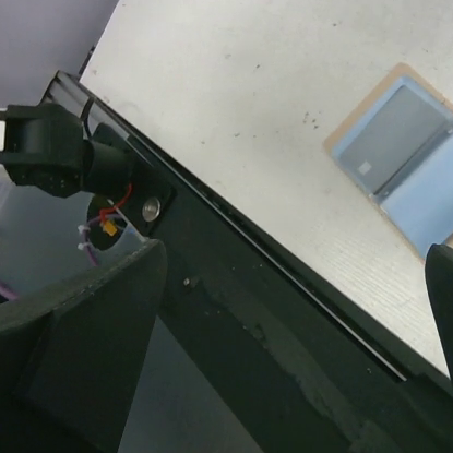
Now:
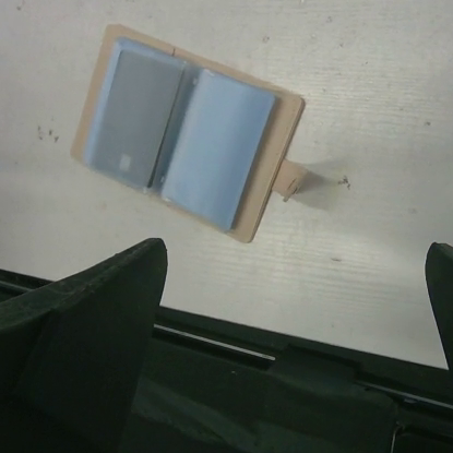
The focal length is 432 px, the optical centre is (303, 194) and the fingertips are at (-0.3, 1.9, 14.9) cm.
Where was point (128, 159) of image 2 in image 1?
[369, 167]
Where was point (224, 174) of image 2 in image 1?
[442, 212]
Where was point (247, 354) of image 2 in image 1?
[384, 364]
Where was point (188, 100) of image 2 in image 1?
[438, 144]
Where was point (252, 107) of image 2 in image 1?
out of view
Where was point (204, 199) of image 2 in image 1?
[415, 224]
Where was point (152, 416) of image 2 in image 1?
[284, 367]
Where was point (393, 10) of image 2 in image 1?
out of view
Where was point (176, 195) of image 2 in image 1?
[392, 211]
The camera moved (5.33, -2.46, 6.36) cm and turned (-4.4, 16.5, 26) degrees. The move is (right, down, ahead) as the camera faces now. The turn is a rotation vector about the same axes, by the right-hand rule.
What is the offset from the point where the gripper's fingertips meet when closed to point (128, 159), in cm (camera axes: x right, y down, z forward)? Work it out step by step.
In image 1: (369, 167)
Lens distortion: small
Corrected for the turn = (369, 167) rotated by (4.4, -16.5, -26) degrees = (222, 136)
Shift in x = 222 - 128 = 94 px
Pixels from centre = 222 - 303 = -81 px
Depth = (focal length * move right - pixels from centre * move ahead) / shift = (432 * 5.33 - (-81) * 6.36) / 94 = (2302.56 - (-515.16)) / 94 = 2817.72 / 94 = 30.0 cm
Right of the camera = (x - centre x) * depth / focal length = (128 - 303) * 30.0 / 432 = -12.2 cm
Down from the camera = (y - centre y) * depth / focal length = (159 - 194) * 30.0 / 432 = -2.4 cm
Offset = (right, down, depth) - fingertips = (-12.2, -2.4, 30.0) - (-0.3, 1.9, 14.9) = (-11.9, -4.3, 15.1) cm
Would the fingertips close on that exact spot? no
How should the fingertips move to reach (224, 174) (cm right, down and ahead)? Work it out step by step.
In image 1: (442, 212)
Lens distortion: small
Corrected for the turn = (442, 212) rotated by (4.4, -16.5, -26) degrees = (304, 147)
Shift in x = 304 - 224 = 80 px
Pixels from centre = 304 - 303 = 1 px
Depth = (focal length * move right - pixels from centre * move ahead) / shift = (432 * 5.33 - 1 * 6.36) / 80 = (2302.56 - 6.36) / 80 = 2296.2 / 80 = 28.7 cm
Right of the camera = (x - centre x) * depth / focal length = (224 - 303) * 28.7 / 432 = -5.2 cm
Down from the camera = (y - centre y) * depth / focal length = (174 - 194) * 28.7 / 432 = -1.3 cm
Offset = (right, down, depth) - fingertips = (-5.2, -1.3, 28.7) - (-0.3, 1.9, 14.9) = (-4.9, -3.2, 13.8) cm
Would the fingertips close on that exact spot? no
